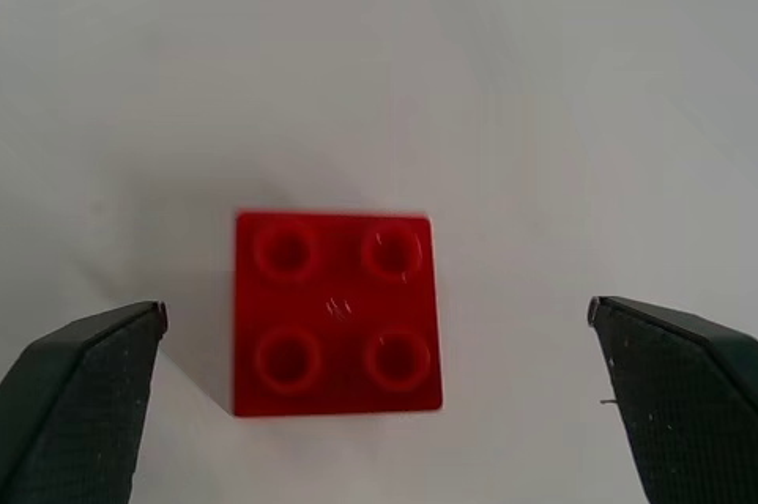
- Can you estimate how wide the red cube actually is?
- 33 mm
